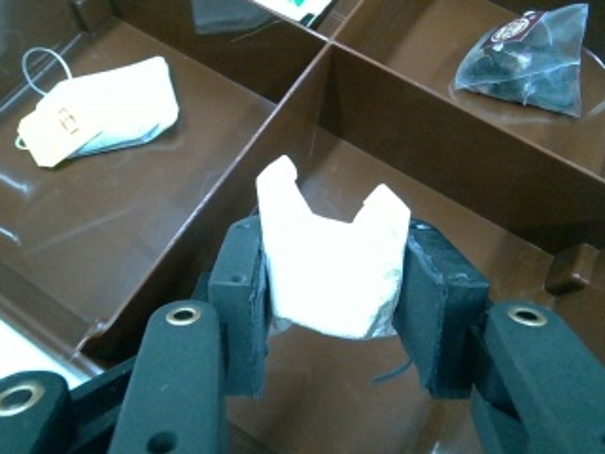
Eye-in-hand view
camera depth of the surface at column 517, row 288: 16.5 centimetres
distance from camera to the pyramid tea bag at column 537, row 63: 18.2 centimetres
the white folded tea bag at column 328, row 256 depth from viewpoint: 8.6 centimetres
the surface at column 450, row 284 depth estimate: 7.1 centimetres
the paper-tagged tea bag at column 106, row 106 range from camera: 17.3 centimetres
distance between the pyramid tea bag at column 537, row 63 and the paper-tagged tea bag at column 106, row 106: 18.9 centimetres
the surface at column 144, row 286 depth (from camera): 11.0 centimetres
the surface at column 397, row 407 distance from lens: 14.7 centimetres
